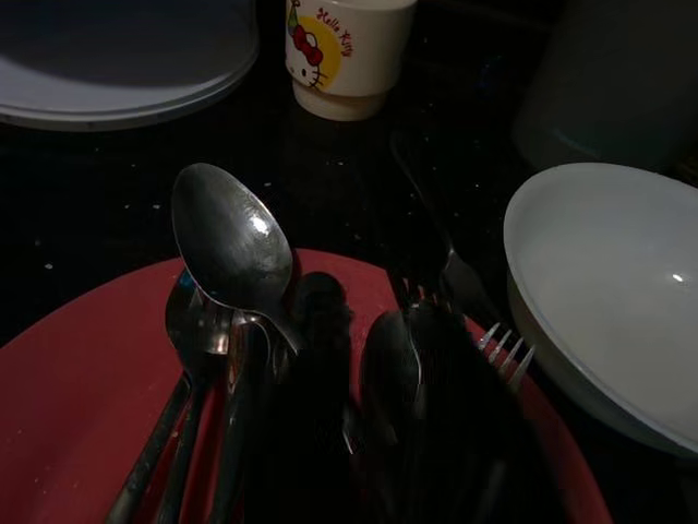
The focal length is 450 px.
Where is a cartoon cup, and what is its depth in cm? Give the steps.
Pixel: (344, 49)
Opposite edges: (286, 61), (400, 61)
Apparent span = 400 - 286 = 114 px
True span ≈ 7.7 cm
Distance from the camera = focal length × true span / apparent span = 450 × 7.7 / 114 = 30.4 cm
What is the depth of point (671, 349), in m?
0.22
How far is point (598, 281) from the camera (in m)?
0.25
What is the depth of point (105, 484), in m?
0.14
